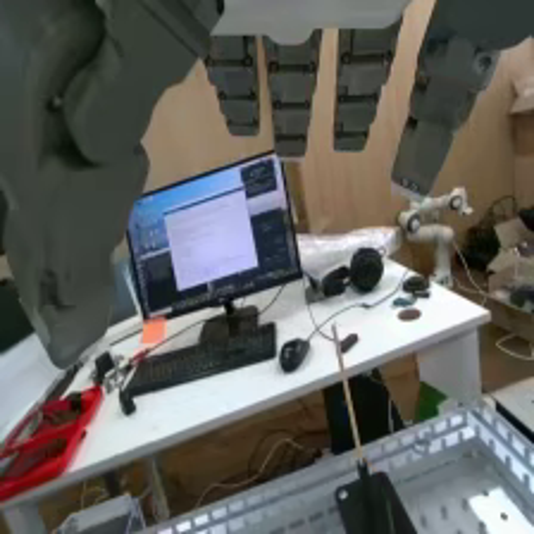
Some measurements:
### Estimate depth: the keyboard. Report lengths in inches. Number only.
37.5

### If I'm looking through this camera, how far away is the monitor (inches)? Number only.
42.1

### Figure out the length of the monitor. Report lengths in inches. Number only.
21.2

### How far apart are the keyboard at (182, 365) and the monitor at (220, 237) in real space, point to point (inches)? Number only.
12.9

